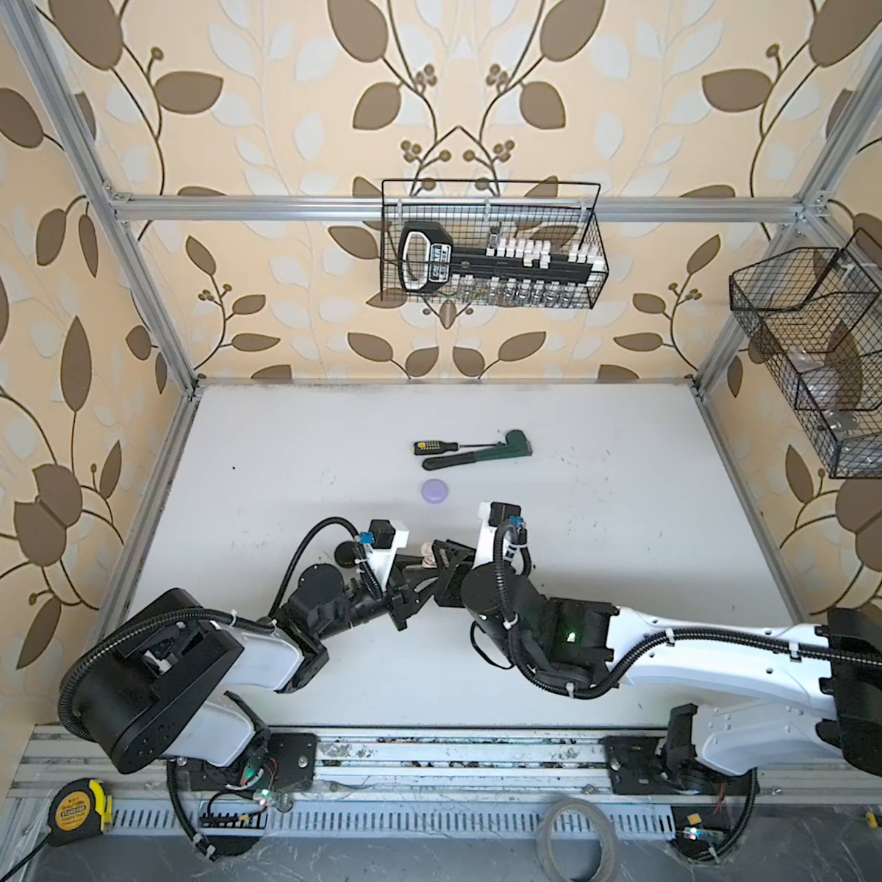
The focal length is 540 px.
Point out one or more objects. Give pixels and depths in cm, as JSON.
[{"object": "purple round earbud case", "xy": [434, 490], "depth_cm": 104.0}, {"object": "yellow tape measure", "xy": [80, 810], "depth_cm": 69.4}, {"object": "green handled tool", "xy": [444, 454], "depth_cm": 109.1}]
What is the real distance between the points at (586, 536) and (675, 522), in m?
0.167
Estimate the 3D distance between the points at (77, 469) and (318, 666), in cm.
52.3
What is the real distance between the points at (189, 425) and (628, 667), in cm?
97.9
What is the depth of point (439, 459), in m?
1.083
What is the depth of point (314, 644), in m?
0.689
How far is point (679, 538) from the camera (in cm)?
98.1
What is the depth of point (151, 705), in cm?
43.8
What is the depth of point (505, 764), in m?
0.763
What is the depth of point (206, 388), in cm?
123.2
